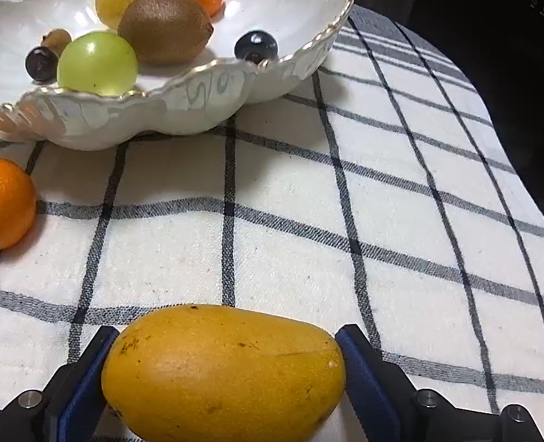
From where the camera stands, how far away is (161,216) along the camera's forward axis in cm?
15.5

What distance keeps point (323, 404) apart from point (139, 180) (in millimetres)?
135

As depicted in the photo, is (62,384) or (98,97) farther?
(98,97)

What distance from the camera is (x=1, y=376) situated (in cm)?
9.6

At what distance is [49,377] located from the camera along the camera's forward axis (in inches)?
4.00

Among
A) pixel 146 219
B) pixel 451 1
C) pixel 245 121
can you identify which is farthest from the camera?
pixel 451 1

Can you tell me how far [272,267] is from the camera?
0.483ft

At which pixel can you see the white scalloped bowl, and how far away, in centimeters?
(168, 105), 12.4 centimeters

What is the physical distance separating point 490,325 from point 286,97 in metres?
0.185

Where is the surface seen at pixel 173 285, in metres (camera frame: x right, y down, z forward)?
(-0.040, 0.027, 0.135)

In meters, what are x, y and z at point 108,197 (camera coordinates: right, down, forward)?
(-0.081, -0.013, 0.157)

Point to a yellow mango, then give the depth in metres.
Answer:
(226, 382), 0.080 metres

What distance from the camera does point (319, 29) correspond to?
7.49 inches

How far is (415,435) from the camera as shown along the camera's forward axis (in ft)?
0.212

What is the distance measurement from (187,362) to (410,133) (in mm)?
204

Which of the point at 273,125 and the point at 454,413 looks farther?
the point at 273,125

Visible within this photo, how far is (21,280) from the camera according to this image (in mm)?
123

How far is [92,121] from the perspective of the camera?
0.118 m

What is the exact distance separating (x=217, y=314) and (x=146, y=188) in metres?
0.093
